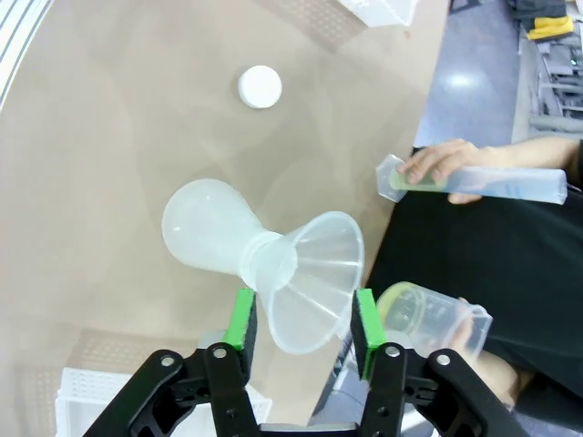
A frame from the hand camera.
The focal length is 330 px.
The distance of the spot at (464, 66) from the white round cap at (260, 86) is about 266.6 cm.
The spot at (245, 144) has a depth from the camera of 39.2 cm.
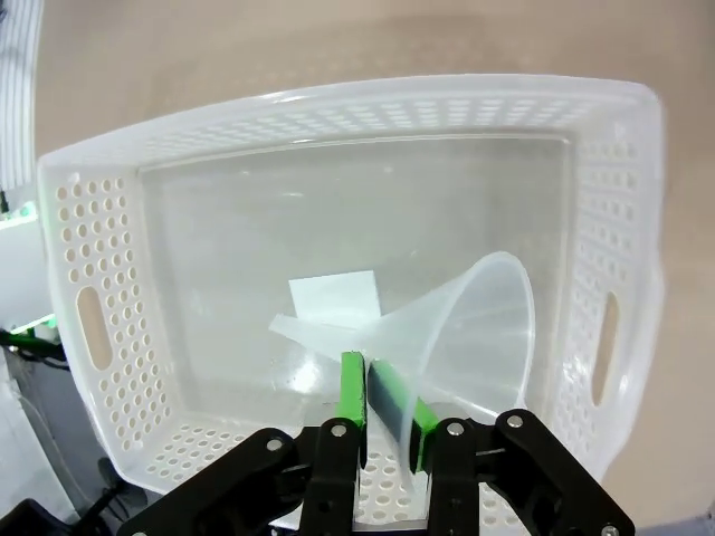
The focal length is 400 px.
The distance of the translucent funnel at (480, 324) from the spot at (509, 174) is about 7.9 cm.
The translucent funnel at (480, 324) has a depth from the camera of 20.2 cm.
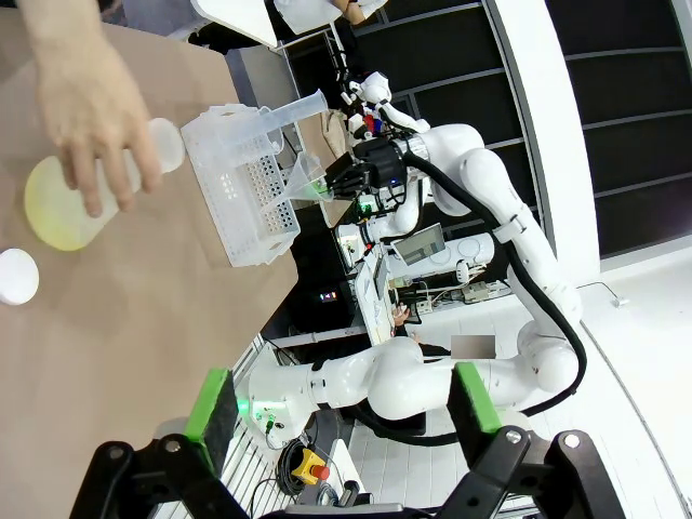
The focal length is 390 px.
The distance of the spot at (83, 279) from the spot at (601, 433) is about 320.7 cm.
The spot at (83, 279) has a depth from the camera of 36.5 cm.
